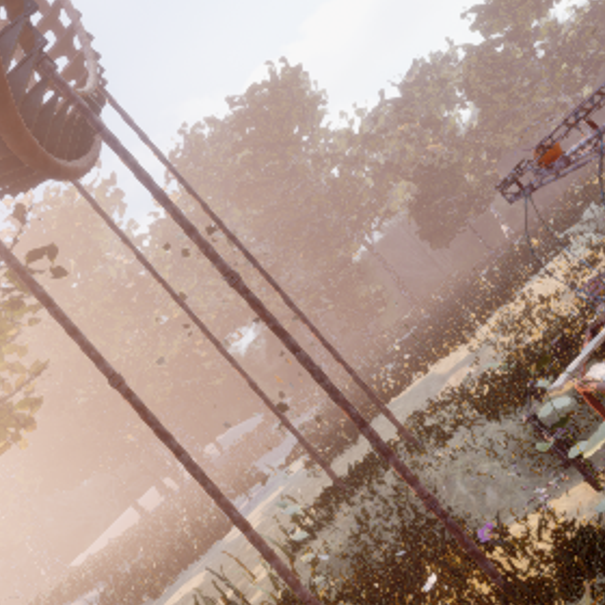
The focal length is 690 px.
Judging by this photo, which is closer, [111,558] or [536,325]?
[536,325]

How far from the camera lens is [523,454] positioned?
42.0 ft

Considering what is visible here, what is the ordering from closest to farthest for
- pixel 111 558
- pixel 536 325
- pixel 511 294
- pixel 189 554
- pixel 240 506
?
pixel 536 325 < pixel 511 294 < pixel 189 554 < pixel 240 506 < pixel 111 558

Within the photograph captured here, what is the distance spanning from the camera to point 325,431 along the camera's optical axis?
1439 inches

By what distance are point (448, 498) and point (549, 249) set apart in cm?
1994

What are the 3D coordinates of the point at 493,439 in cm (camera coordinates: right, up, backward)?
(381, -281, -1382)

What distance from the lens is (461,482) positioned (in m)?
13.6

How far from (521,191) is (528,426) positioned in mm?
4872

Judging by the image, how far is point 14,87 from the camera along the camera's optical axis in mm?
8993

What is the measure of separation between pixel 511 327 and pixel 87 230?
56.4 metres

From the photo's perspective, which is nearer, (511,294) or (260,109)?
(511,294)

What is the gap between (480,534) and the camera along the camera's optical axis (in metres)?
9.59

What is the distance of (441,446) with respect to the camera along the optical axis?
15.2m

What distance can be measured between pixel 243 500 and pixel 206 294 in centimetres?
3809

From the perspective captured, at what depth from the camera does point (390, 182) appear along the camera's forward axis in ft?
232

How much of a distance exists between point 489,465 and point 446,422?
3.99 m

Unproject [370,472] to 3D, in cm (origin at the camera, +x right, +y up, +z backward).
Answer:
(171, -437, -1726)

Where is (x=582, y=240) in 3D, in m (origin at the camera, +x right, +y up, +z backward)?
(10.54, 2.15, -27.28)

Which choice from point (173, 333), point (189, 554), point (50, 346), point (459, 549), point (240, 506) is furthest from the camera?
point (173, 333)

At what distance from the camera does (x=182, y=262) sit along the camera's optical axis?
74143 millimetres

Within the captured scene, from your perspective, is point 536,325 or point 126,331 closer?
point 536,325

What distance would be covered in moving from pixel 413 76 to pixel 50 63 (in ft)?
237

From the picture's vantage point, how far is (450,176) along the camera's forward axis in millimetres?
53704
